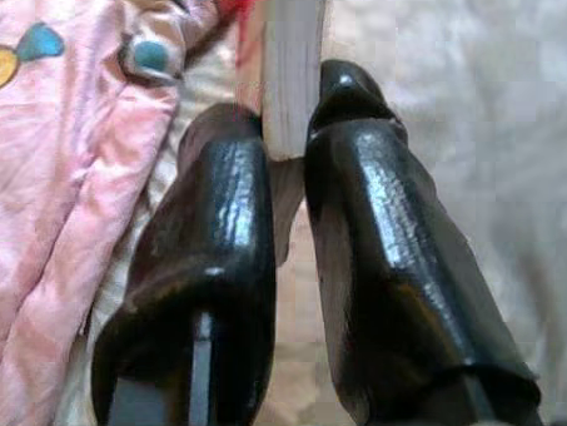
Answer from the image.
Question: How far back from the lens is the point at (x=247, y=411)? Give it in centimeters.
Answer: approx. 8 cm

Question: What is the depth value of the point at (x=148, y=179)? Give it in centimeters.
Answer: approx. 32 cm

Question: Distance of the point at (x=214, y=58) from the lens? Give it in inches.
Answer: approx. 15 in

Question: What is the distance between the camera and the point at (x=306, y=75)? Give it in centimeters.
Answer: approx. 7 cm

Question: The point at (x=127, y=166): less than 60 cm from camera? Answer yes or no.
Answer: yes

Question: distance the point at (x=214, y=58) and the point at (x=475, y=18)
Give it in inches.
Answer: approx. 8 in

